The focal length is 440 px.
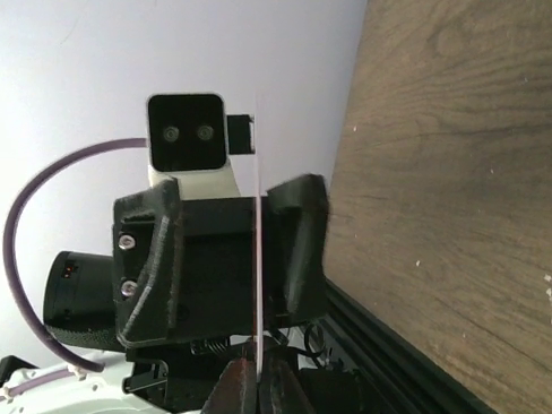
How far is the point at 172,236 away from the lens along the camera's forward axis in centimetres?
15.1

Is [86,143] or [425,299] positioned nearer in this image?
[425,299]

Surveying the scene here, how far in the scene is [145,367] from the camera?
33.1cm

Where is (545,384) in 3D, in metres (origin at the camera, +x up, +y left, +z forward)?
(-0.100, -0.152, 0.250)

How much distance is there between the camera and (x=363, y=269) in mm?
504

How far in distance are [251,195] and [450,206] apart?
387 millimetres

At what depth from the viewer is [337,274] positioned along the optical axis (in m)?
0.58

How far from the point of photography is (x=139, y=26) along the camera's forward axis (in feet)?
2.12

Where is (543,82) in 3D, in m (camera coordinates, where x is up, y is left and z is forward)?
(0.080, -0.172, 0.296)

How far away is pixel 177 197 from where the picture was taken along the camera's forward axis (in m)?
0.15

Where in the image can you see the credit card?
[259,264]

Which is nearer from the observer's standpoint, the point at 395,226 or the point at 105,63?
the point at 395,226

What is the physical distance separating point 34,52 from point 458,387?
666 millimetres

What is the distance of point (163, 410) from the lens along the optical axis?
1.121ft

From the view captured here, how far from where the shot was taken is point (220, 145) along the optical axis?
0.788ft

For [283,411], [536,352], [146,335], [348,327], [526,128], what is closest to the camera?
[283,411]

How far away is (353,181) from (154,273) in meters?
0.45

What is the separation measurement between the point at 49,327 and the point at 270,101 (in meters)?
0.52
